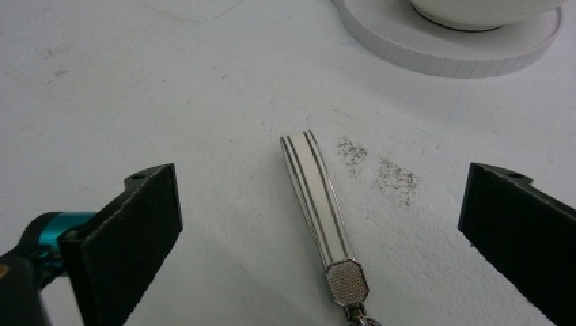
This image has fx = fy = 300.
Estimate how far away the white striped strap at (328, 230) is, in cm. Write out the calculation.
Physical span ~ 1.4 cm
Opposite edges: (312, 237), (340, 227)
Span in the image = sqrt((340 - 312)**2 + (237 - 227)**2) = 30 px
Distance = focal length * physical span / span in the image = 300 * 1.4 / 30 = 14.0 cm
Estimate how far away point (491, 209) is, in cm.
8.1
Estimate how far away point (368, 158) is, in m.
0.169
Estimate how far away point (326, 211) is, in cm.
13.6
